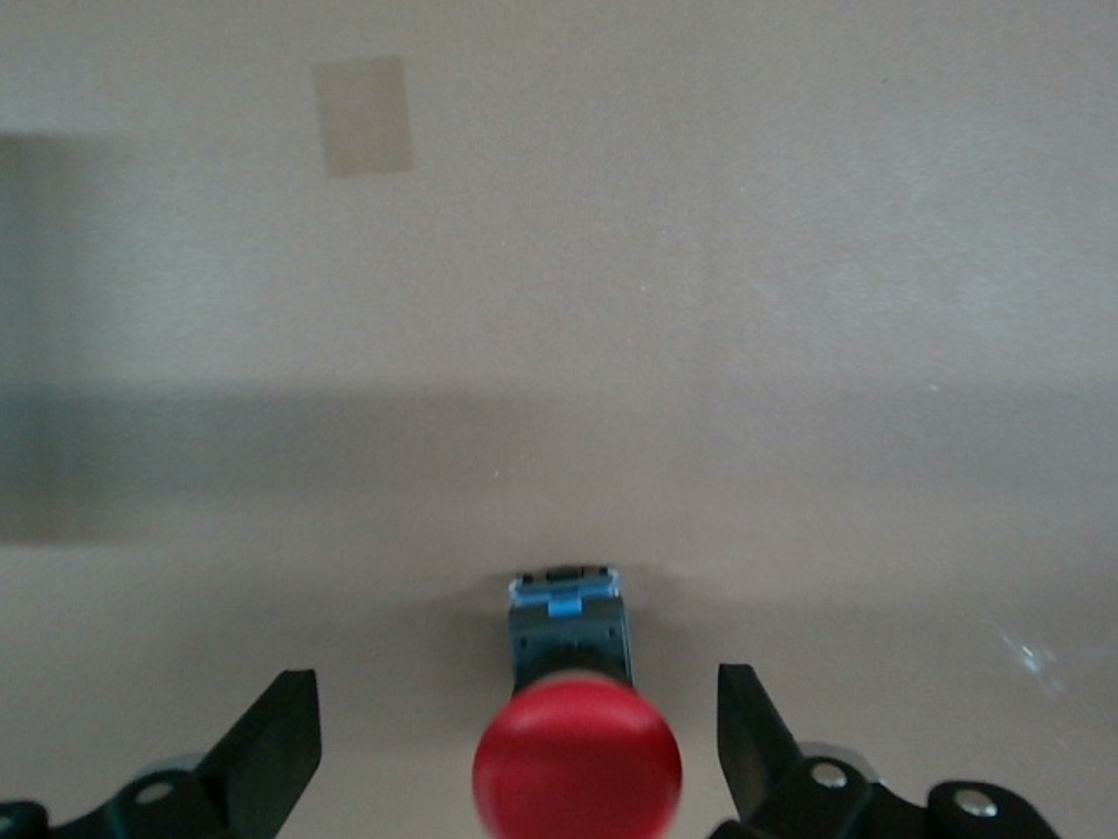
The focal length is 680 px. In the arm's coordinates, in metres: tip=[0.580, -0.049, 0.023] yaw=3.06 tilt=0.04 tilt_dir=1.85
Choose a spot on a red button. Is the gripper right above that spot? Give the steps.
Red button: at (577, 761)
Where the gripper would land: (521, 683)
Error right in the picture ≈ 0.013 m
Error up in the picture ≈ 0.006 m (as if seen from straight overhead; perspective puts the point's pixel below the landing spot)
Picture right, in the arm's axes = (cos(yaw), sin(yaw)) = (cos(3.06), sin(3.06)) = (-0.997, 0.082)
Picture up, in the arm's axes = (-sin(yaw), cos(yaw)) = (-0.082, -0.997)
Move = error right × picture right + error up × picture up = 0.013 × (-0.997, 0.082) + 0.006 × (-0.082, -0.997) = (-0.013, -0.005) m
New position = tip + move = (0.580, -0.049) + (-0.013, -0.005) = (0.567, -0.054) m
Distance to move = √((-0.013)² + (-0.005)²) = 0.014 m
Lined up (within 0.02 m)? 0.014 < 0.02, so yes
